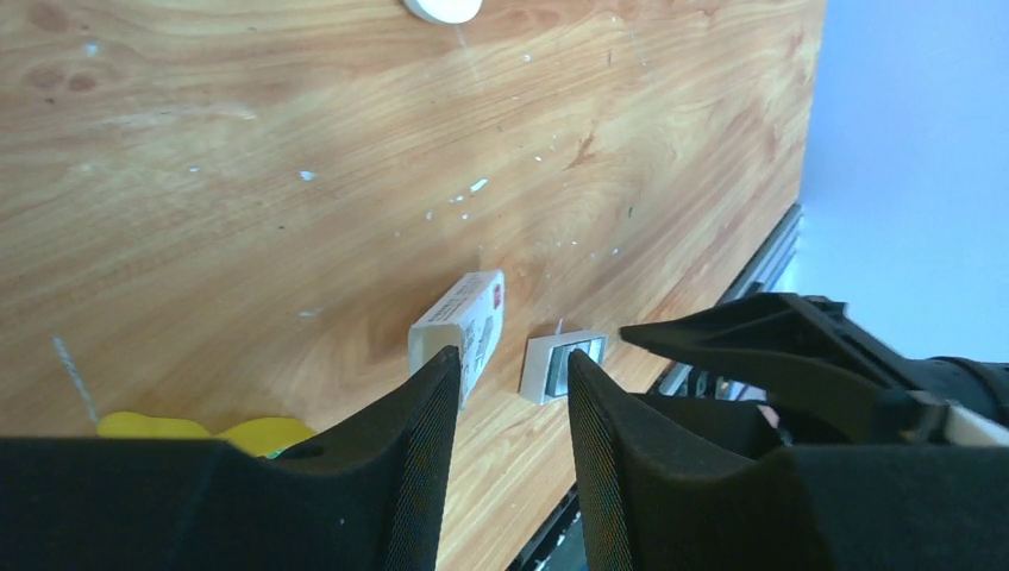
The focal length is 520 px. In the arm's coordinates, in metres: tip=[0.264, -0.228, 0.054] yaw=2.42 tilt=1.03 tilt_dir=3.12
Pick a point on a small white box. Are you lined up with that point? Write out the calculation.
Small white box: at (464, 320)
Where the gripper would land if it went straight down: (399, 316)
Offset right in the picture ≈ -0.001 m
Offset up in the picture ≈ 0.007 m
Picture right, in the arm's axes = (cos(yaw), sin(yaw)) = (cos(2.42), sin(2.42)) = (-0.751, 0.661)
Picture up, in the arm's axes = (-sin(yaw), cos(yaw)) = (-0.661, -0.751)
Move = offset right · picture right + offset up · picture up = -0.001 · (-0.751, 0.661) + 0.007 · (-0.661, -0.751) = (-0.004, -0.006) m
Target = tip + move = (0.264, -0.228) + (-0.004, -0.006) = (0.260, -0.234) m
Length of the move = √((-0.004)² + (-0.006)²) = 0.007 m
Lined up (within 0.02 m)? 0.007 < 0.02, so yes
